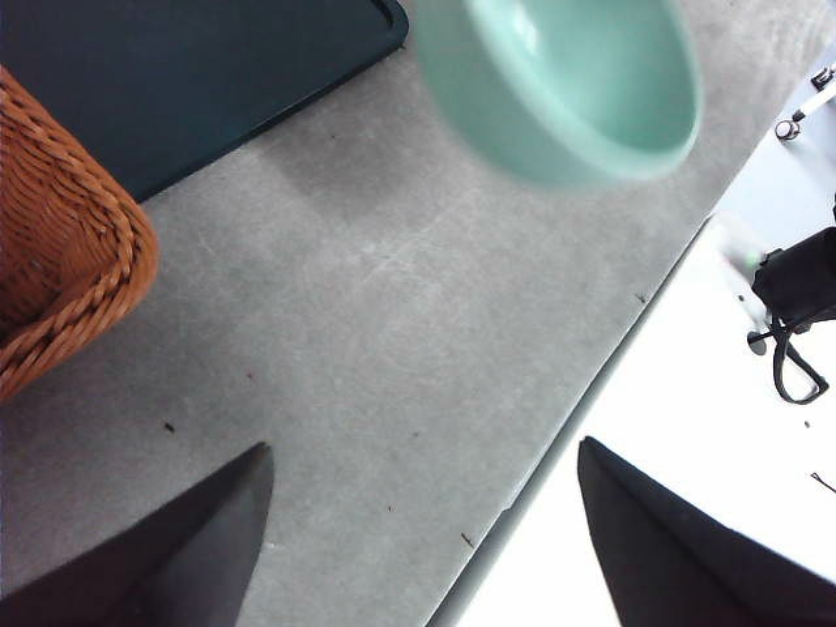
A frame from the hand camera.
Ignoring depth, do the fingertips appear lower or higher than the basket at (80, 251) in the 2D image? lower
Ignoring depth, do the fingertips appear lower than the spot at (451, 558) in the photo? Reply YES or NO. NO
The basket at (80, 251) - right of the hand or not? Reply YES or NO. NO
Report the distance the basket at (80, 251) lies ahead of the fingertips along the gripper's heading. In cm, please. 13.6
